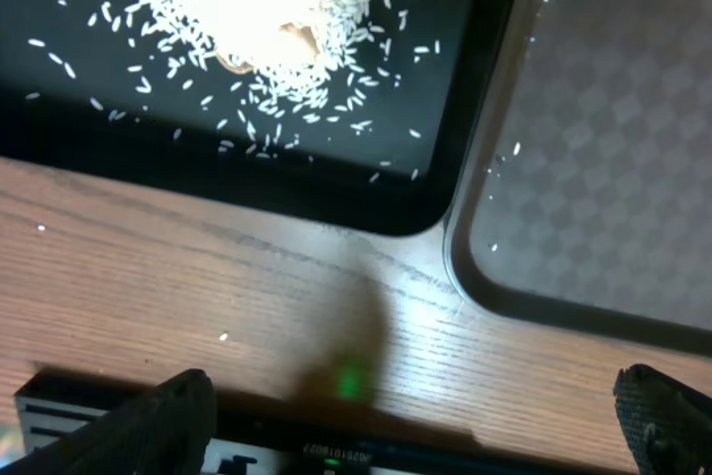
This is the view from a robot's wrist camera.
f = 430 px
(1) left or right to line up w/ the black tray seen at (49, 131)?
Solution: Left
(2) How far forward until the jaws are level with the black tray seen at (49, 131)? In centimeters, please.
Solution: Roughly 13.7 cm
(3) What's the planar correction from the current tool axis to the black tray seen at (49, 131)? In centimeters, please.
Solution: Left: 17.6 cm, up: 2.8 cm
